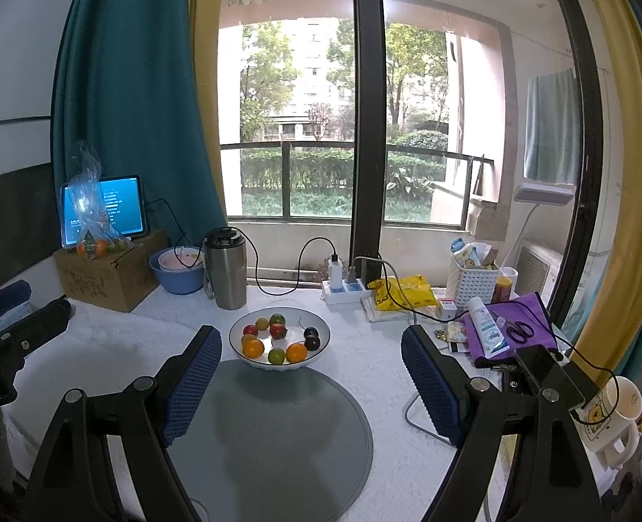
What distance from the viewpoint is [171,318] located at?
0.518 meters

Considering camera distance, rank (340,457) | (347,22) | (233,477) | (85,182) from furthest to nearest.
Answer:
(347,22), (85,182), (340,457), (233,477)

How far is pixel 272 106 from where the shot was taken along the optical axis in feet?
6.134

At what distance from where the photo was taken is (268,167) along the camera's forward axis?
6.659 ft

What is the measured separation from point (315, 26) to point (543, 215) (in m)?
2.399

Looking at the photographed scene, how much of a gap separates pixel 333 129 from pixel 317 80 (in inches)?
16.89

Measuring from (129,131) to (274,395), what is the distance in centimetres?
72.7

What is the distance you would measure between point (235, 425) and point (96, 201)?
578 mm

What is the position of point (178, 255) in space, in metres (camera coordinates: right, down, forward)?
(-0.371, -0.013, 0.643)

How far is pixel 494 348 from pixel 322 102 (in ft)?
6.572

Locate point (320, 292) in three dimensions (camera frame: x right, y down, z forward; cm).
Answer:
(-0.1, 7.8, 67.1)

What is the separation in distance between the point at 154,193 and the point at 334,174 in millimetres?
1599

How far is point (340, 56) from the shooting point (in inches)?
65.56

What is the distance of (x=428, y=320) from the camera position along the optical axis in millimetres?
541

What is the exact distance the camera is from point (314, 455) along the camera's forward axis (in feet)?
0.902

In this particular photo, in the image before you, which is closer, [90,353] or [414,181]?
[90,353]

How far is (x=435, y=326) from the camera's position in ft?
1.710

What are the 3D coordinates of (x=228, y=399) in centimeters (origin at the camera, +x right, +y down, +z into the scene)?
(-13.4, 20.6, 35.1)

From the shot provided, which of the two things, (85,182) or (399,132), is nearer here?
(85,182)

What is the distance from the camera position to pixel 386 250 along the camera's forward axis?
213.0 centimetres

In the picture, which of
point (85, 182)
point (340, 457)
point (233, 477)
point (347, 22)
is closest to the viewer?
point (233, 477)

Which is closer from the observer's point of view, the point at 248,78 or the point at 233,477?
the point at 233,477

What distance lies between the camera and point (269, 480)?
237 millimetres
